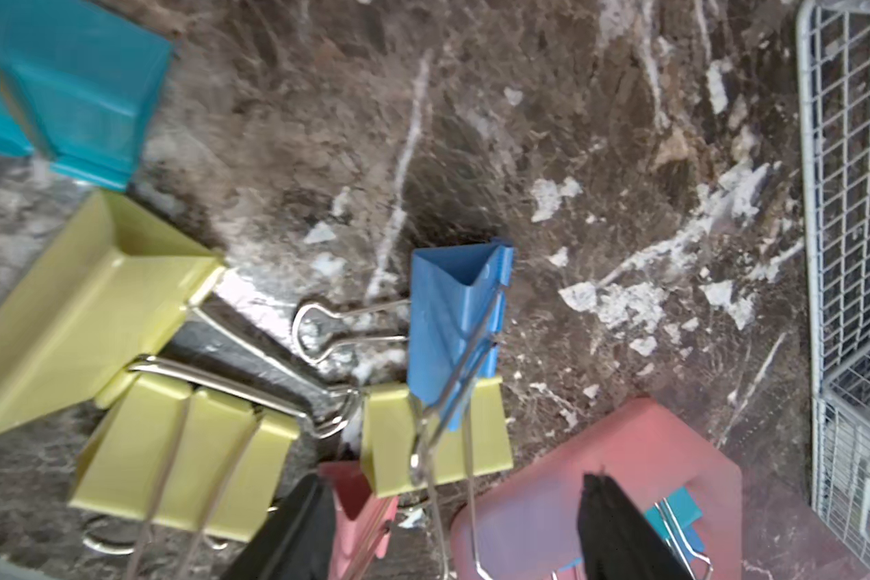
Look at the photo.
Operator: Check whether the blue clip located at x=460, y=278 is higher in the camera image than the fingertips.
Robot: Yes.
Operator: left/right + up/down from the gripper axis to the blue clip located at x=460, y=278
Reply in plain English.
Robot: Needs 0.1 cm to the right and 2.1 cm up to point at the blue clip located at x=460, y=278.
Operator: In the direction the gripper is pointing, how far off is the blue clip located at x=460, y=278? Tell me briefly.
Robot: That'd be 4.8 cm.
